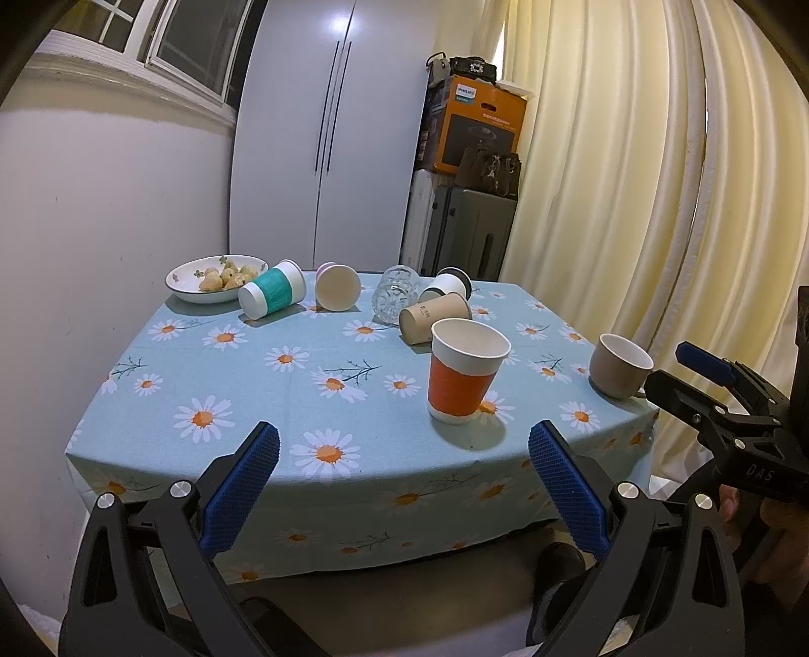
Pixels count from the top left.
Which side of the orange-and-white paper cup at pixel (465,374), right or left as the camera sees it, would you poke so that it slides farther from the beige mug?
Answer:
Right
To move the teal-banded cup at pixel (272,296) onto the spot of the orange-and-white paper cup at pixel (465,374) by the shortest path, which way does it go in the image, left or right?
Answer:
Right
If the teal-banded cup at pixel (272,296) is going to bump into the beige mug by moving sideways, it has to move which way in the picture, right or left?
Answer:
Right
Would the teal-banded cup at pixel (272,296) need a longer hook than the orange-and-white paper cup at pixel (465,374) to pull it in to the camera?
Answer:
Yes
